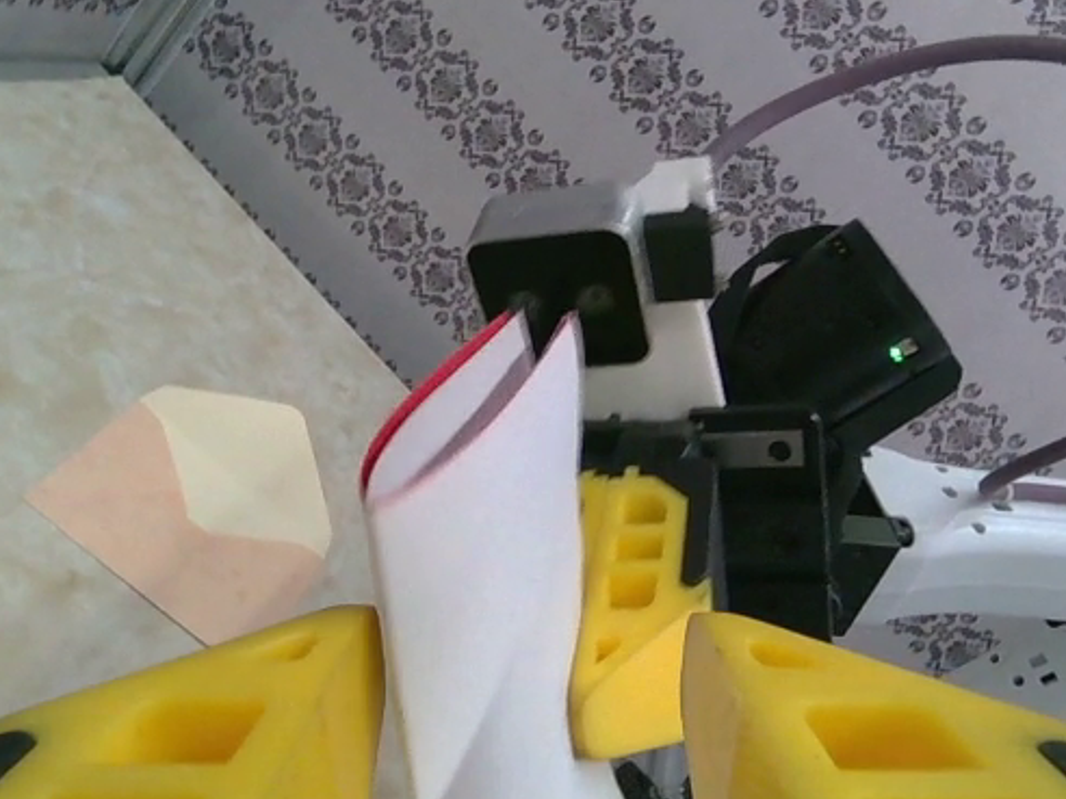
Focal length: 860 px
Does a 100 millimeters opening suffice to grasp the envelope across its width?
no
